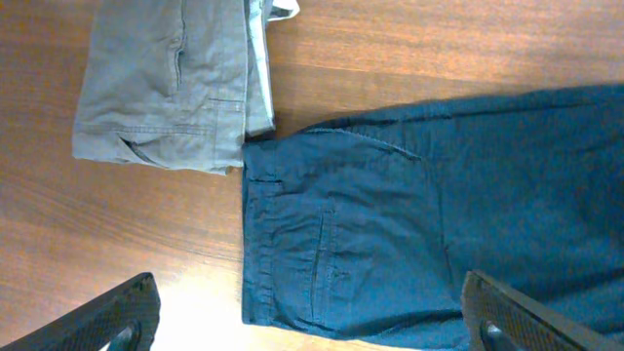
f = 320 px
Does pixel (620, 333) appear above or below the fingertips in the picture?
Below.
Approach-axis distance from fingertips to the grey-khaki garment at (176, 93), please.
About 33.6 cm.
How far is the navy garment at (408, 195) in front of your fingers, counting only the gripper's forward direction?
About 25.7 cm.
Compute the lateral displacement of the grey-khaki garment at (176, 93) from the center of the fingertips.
Left by 17.3 cm.
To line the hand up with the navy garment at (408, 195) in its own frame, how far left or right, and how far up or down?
Right by 11.3 cm and down by 11.3 cm.
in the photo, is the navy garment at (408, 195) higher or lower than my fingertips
Higher.
